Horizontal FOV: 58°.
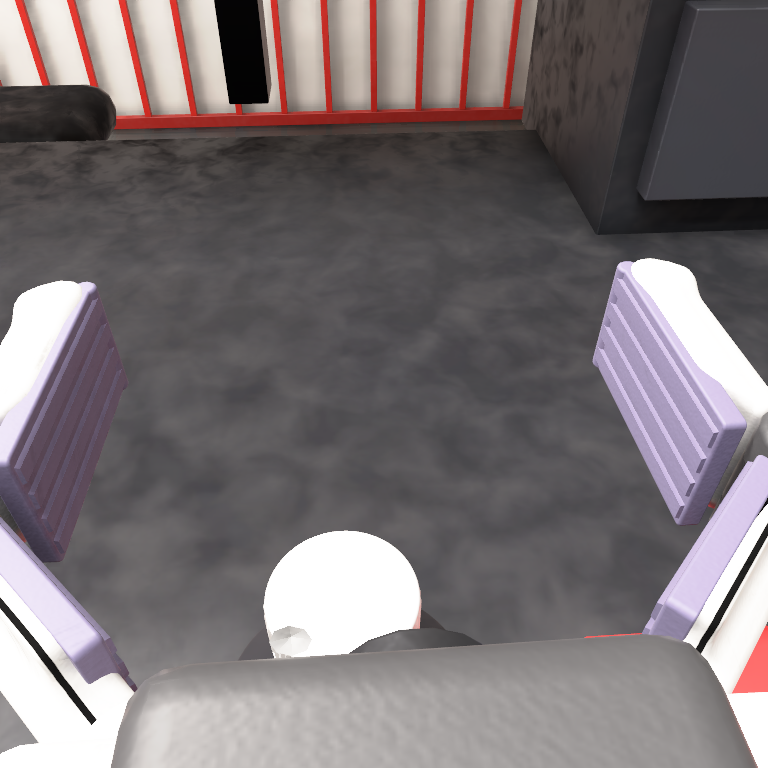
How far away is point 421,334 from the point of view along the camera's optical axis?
0.598m

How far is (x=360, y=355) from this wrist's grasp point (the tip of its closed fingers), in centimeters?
44.1

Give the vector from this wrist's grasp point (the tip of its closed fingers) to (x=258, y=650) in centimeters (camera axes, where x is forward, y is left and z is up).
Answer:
(7.1, 3.3, -9.2)

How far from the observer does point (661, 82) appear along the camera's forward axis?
2.038ft

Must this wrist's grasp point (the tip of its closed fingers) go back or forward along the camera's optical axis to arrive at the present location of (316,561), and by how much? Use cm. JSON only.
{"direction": "forward", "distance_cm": 3.8}

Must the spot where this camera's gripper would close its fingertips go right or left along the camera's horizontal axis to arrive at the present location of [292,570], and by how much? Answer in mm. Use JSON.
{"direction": "left", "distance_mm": 19}

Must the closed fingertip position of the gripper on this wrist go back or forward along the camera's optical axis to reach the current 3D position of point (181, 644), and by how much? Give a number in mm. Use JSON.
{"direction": "forward", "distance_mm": 253}

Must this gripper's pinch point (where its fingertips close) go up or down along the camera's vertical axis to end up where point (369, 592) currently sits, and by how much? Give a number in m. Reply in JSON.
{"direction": "down", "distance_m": 0.063}

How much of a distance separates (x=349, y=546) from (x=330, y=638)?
25mm

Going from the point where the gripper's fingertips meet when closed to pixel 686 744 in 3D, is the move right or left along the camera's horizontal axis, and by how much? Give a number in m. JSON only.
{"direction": "right", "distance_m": 0.018}

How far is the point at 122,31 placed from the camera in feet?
7.520

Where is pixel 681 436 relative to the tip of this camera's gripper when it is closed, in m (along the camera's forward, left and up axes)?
(-0.027, -0.051, -0.021)

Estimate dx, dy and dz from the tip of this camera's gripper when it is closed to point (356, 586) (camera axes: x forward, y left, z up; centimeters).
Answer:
(3.2, 0.3, -6.2)

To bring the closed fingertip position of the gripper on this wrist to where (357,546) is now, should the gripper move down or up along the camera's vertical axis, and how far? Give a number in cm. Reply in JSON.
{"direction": "down", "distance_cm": 5.4}

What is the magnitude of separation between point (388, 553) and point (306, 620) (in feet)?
0.087

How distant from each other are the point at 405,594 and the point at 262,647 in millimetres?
64

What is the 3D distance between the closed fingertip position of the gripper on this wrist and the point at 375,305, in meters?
0.497

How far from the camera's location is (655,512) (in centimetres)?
45.7

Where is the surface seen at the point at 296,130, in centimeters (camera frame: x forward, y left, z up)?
(255.1, 32.4, 93.7)

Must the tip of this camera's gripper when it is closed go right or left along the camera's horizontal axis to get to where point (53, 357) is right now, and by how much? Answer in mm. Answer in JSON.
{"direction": "left", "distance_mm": 48}
